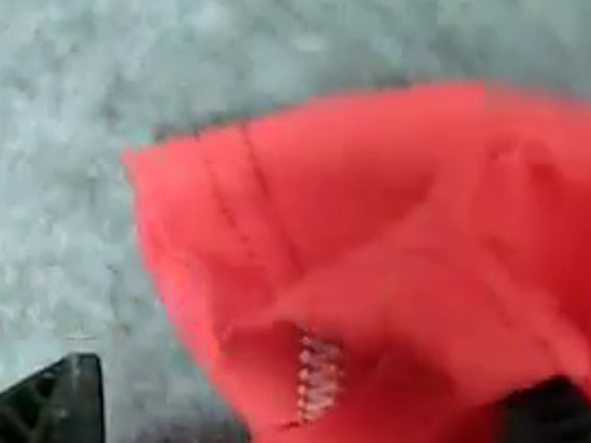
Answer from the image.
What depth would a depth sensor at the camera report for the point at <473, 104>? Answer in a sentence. That's 140 mm.
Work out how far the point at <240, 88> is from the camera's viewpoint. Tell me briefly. 141 mm or so.
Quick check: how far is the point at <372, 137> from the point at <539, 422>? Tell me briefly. Around 42 mm, point to point.
